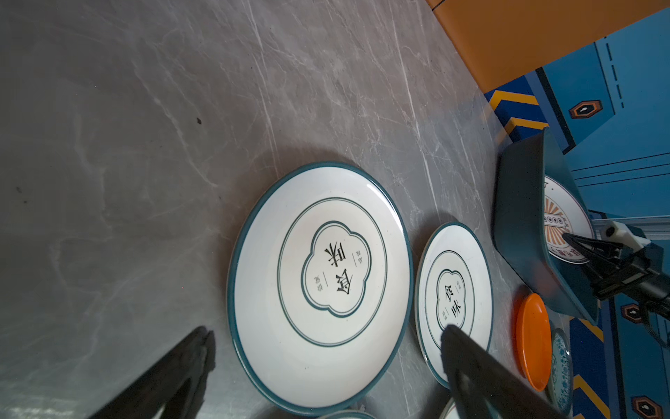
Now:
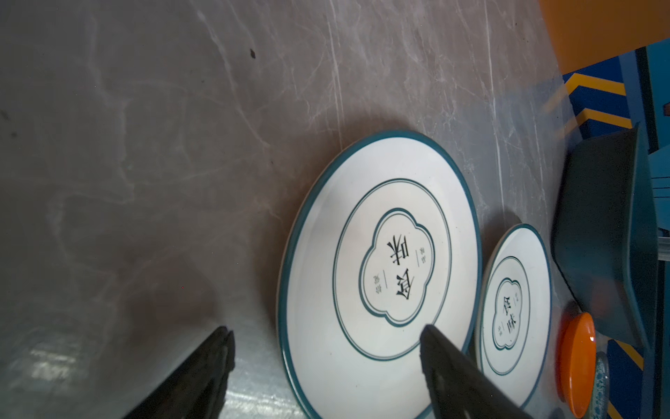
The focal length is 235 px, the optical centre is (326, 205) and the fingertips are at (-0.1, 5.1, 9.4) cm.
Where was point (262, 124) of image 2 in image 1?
[209, 170]
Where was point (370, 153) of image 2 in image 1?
[299, 181]
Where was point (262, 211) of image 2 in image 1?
[214, 235]
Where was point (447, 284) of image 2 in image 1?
[385, 278]
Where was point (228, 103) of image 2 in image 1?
[181, 159]
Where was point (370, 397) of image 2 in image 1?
[319, 377]
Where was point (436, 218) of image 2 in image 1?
[368, 225]
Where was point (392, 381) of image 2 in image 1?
[339, 363]
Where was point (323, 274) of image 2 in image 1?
[268, 279]
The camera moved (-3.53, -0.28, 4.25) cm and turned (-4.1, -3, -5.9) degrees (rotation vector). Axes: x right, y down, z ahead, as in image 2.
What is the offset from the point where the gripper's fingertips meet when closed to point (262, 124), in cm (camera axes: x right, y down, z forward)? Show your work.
Same point in image 1: (209, 170)
Lens distortion: small
Without the rotation = (209, 170) rotated by (4.1, 3, 5.9) degrees = (227, 142)
Shift in x = 227 − 262 = -35 px
Pixels from centre = 227 − 326 = -99 px
Depth = (focal length × move right − pixels from centre × move ahead) ÷ shift = (235 × (-3.53) − (-99) × 4.25) ÷ (-35) = (-829.55 − (-420.75)) ÷ (-35) = -408.8 ÷ (-35) = 11.7 cm
Right of the camera ≈ -3.2 cm
Down from the camera ≈ -3.8 cm
Offset = (right, down, depth) − fingertips = (-3.2, -3.8, 11.7) − (-0.1, 5.1, 9.4) = (-3.1, -8.9, 2.3) cm
Is that point where the fingertips would close? no
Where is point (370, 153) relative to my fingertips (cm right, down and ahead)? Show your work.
Same point in image 1: (299, 181)
Lens distortion: small
Without the rotation = (299, 181) rotated by (4.1, 3, 5.9) degrees = (315, 162)
Shift in x = 315 − 370 = -55 px
Pixels from centre = 315 − 326 = -11 px
Depth = (focal length × move right − pixels from centre × move ahead) ÷ shift = (235 × (-3.53) − (-11) × 4.25) ÷ (-55) = (-829.55 − (-46.75)) ÷ (-55) = -782.8 ÷ (-55) = 14.2 cm
Right of the camera ≈ 2.6 cm
Down from the camera ≈ -3.0 cm
Offset = (right, down, depth) − fingertips = (2.6, -3.0, 14.2) − (-0.1, 5.1, 9.4) = (2.7, -8.1, 4.8) cm
Is that point where the fingertips would close? no
